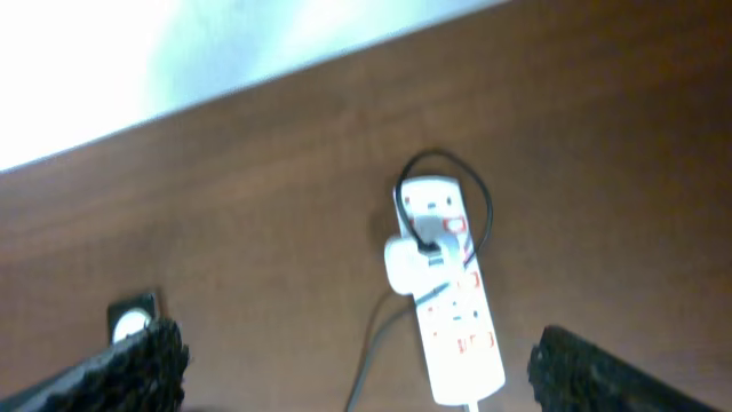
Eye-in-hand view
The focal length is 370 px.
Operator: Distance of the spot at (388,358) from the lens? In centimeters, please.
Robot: 37.0 cm
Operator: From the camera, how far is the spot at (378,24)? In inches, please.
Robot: 16.6 in
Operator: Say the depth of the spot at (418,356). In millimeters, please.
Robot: 364 mm
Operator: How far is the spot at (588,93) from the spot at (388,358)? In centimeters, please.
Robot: 34.0 cm
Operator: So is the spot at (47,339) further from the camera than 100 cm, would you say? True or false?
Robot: false
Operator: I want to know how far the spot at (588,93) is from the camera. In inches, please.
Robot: 15.0 in
